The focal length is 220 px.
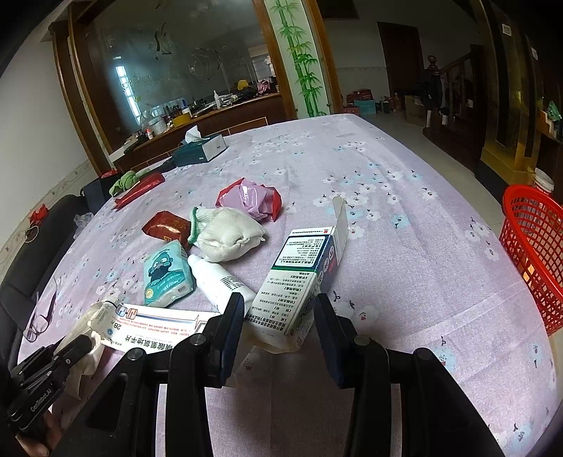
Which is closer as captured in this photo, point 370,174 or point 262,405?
point 262,405

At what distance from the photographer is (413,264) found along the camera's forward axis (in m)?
0.16

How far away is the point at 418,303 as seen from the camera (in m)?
0.13

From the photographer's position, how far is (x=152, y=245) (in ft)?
0.94

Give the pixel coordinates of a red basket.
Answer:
(535,252)

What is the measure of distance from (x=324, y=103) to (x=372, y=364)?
1.30m

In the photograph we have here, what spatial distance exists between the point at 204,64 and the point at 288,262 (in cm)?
396.2

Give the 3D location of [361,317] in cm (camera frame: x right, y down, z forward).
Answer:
(6.0, 5.3, 14.0)

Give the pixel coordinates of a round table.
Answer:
(404, 225)

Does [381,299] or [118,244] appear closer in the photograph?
[381,299]

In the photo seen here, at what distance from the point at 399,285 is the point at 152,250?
306 millimetres

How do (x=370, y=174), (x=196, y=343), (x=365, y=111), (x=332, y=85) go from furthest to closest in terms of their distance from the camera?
(x=365, y=111)
(x=332, y=85)
(x=370, y=174)
(x=196, y=343)

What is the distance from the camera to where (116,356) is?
0.505 feet

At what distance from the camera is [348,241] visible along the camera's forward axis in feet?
0.65

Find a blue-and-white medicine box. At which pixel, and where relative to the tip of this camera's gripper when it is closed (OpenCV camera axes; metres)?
(302, 277), offset (0.013, -0.017, -0.010)

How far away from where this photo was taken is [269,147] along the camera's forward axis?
1.568 ft

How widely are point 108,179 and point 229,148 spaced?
1.10m

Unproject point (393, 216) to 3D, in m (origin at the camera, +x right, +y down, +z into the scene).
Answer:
(0.124, -0.028, 0.205)

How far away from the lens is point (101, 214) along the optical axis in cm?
51.5

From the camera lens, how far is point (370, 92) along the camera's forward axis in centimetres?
313.4
